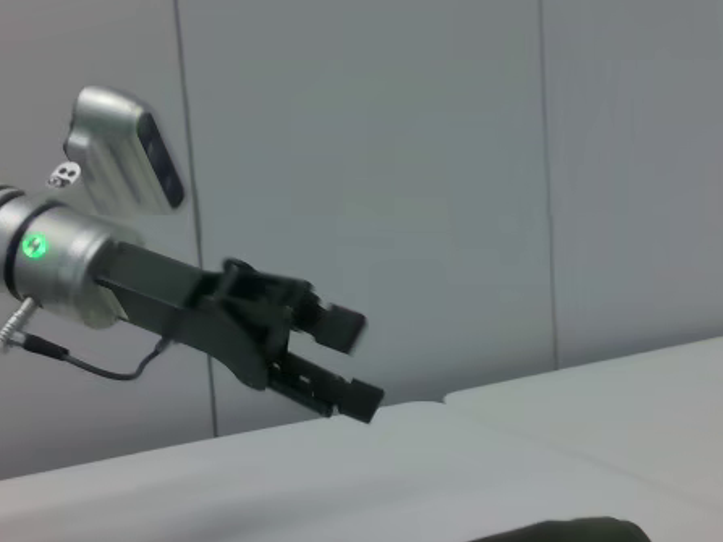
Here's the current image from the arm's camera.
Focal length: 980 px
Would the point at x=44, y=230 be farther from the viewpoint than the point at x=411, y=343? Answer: No
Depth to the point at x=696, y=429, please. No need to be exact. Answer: Approximately 804mm
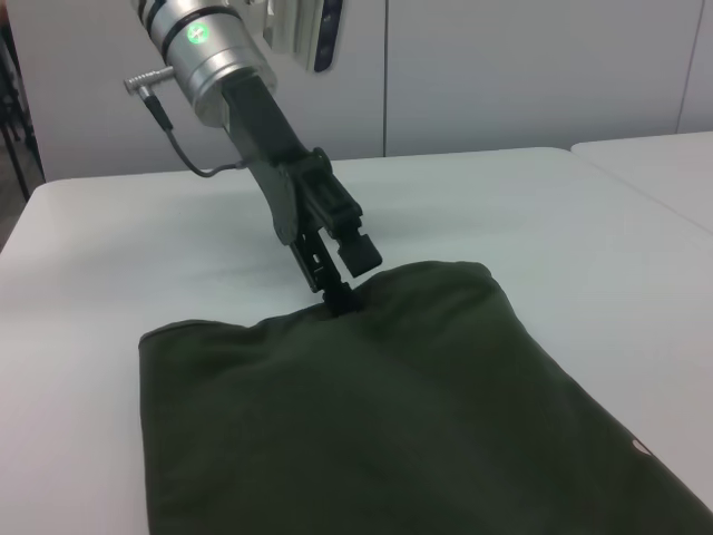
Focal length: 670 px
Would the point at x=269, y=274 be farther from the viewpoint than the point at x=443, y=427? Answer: Yes
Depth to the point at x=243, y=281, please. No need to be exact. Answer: Approximately 500mm
